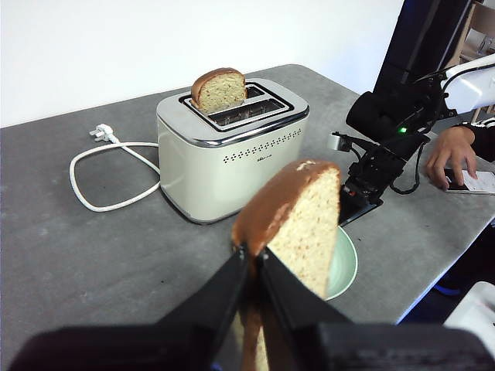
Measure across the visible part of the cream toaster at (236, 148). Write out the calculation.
True span ≈ 25.3 cm
Opposite edges: (159, 166), (303, 134)
Apparent span = √((303 − 159)² + (166 − 134)²) = 148 px
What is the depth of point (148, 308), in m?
0.484
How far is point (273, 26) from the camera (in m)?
1.110
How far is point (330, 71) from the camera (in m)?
1.461
